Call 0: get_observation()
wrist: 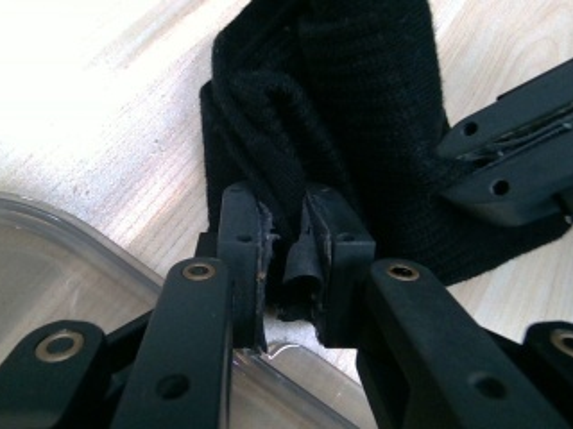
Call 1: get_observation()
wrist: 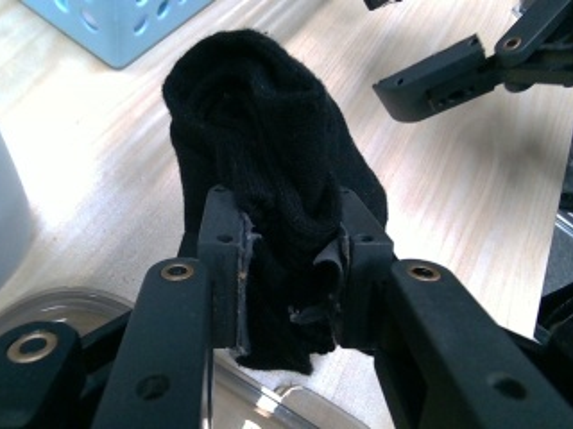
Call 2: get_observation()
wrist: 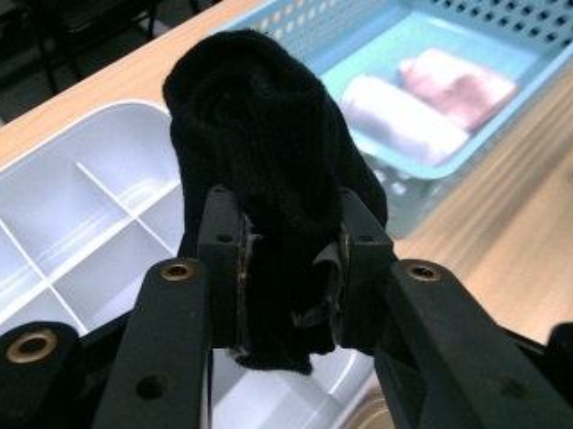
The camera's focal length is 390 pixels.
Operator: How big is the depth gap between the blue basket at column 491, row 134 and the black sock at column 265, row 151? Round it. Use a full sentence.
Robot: The difference in camera distance, the blue basket at column 491, row 134 minus the black sock at column 265, row 151, is 6 inches.
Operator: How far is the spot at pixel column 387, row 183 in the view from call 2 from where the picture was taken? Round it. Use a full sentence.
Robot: The spot at pixel column 387, row 183 in the view from call 2 sits 10 inches from the camera.
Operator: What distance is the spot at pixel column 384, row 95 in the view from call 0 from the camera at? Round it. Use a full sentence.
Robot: In camera coordinates, the spot at pixel column 384, row 95 in the view from call 0 has a depth of 4 inches.
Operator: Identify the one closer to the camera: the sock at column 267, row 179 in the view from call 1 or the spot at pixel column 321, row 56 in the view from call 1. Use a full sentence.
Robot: Checking the sock at column 267, row 179 in the view from call 1 against the spot at pixel column 321, row 56 in the view from call 1, the one with less depth is the sock at column 267, row 179 in the view from call 1.
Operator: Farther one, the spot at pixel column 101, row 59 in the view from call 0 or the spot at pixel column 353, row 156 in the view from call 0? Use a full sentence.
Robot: When the spot at pixel column 101, row 59 in the view from call 0 and the spot at pixel column 353, row 156 in the view from call 0 are compared by camera distance, the farther is the spot at pixel column 101, row 59 in the view from call 0.
